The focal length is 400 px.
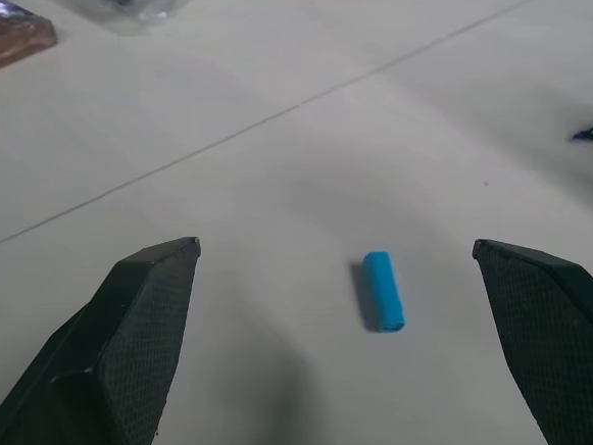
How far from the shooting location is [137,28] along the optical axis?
0.29 meters

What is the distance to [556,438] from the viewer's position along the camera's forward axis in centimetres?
7.0

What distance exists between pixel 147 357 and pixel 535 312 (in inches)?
2.85

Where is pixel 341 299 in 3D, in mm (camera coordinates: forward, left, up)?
(162, -18, -31)

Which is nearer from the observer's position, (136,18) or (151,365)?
(151,365)

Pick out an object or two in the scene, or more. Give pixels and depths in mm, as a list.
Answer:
- cap [381, 292]: 155 mm

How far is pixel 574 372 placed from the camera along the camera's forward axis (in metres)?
0.07

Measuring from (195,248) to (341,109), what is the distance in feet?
0.57

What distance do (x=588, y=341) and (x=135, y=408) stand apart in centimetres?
7.3

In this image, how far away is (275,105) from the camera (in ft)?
0.81

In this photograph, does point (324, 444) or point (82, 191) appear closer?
point (324, 444)

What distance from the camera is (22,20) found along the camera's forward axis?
26.5 cm

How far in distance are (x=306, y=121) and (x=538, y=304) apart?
0.18 metres

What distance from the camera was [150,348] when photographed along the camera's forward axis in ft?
0.23

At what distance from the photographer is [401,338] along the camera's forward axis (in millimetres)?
151

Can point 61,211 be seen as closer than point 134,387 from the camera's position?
No

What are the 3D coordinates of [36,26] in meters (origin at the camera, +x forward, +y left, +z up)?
(0.267, 0.174, 0.132)

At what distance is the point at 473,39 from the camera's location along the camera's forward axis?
0.32 meters
